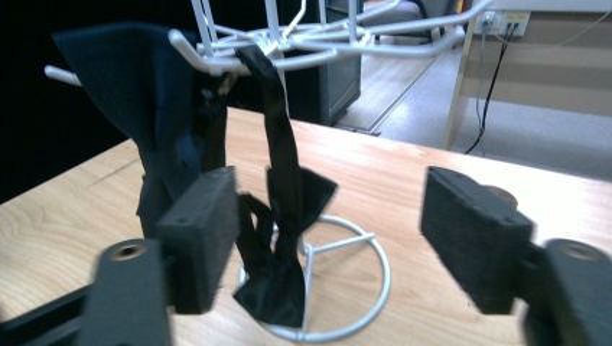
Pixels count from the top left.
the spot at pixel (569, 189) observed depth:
36 centimeters.
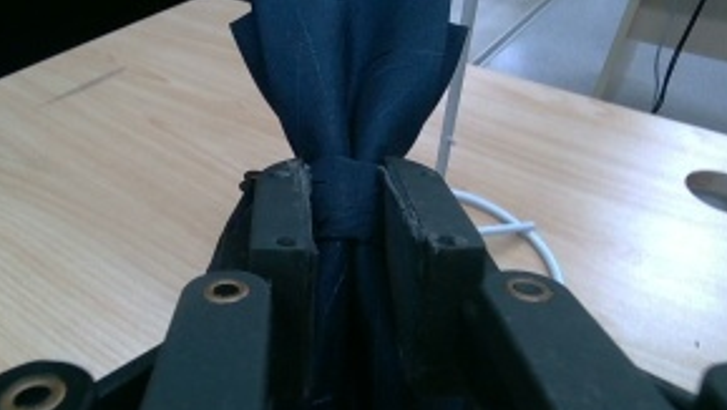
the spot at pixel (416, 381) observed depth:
8 centimeters.
